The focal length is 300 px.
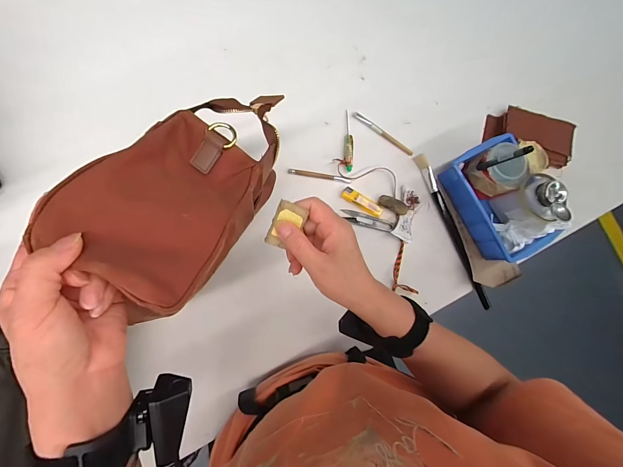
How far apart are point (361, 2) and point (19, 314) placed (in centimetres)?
73.0

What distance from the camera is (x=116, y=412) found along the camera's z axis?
0.224m

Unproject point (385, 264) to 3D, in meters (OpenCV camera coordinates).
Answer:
(0.131, 0.054, 0.521)

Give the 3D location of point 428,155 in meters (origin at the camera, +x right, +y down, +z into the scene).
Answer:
(0.220, -0.148, 0.559)

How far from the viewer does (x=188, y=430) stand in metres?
0.437

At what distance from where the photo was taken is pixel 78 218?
219 mm

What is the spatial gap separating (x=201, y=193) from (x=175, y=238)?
44mm

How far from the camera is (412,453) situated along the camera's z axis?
0.206 meters

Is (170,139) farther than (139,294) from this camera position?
Yes

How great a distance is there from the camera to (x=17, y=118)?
18.52 inches

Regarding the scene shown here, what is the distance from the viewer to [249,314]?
0.482 meters

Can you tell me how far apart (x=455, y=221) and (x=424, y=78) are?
281 mm

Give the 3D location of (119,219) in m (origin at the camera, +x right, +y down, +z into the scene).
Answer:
(-0.147, -0.011, 0.227)

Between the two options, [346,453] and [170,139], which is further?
[170,139]

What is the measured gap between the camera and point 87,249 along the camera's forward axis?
0.213 metres

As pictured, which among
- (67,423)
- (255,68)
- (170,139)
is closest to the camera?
(67,423)

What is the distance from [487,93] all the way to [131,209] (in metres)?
0.655

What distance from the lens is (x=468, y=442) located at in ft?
0.676

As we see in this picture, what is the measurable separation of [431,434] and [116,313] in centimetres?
25.6

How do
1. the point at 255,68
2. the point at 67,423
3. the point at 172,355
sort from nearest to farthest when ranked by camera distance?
the point at 67,423
the point at 172,355
the point at 255,68

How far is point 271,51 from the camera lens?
548 millimetres

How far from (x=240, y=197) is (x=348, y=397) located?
22.4 cm

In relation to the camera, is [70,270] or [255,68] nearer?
[70,270]
